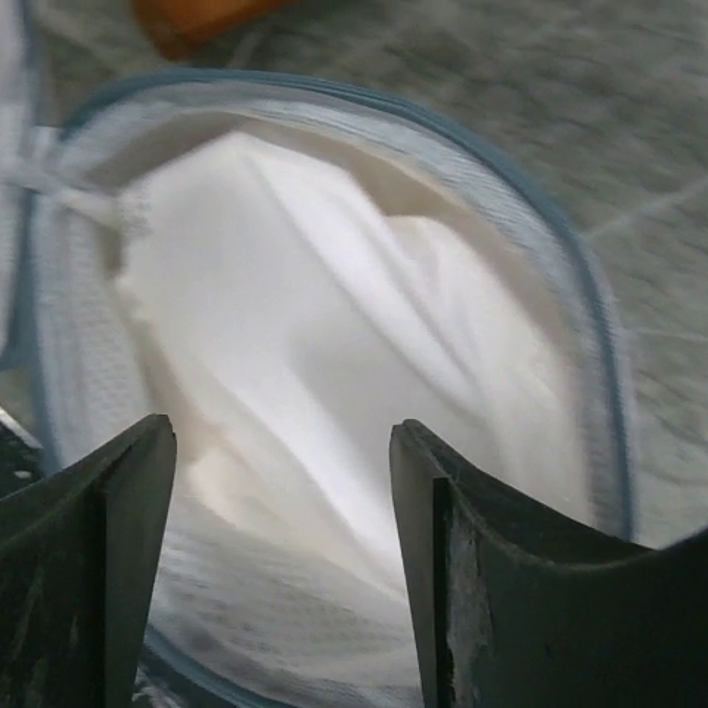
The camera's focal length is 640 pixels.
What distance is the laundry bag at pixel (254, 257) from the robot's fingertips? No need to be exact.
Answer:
Approx. 5 centimetres.
